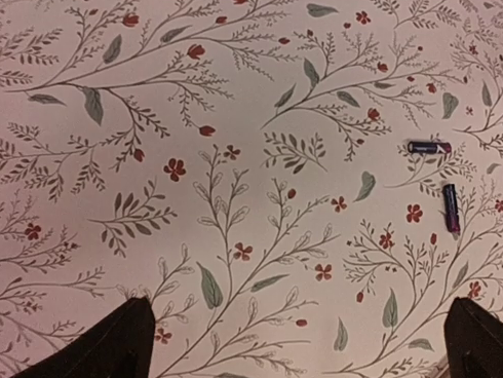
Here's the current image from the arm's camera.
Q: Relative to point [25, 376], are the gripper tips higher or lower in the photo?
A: Higher.
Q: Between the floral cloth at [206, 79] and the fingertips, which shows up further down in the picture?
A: The fingertips.
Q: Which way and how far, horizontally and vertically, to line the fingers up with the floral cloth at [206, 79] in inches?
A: Left by 3.1 in, then up by 0.7 in.
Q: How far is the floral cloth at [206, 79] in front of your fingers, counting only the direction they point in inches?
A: 8.5 in.
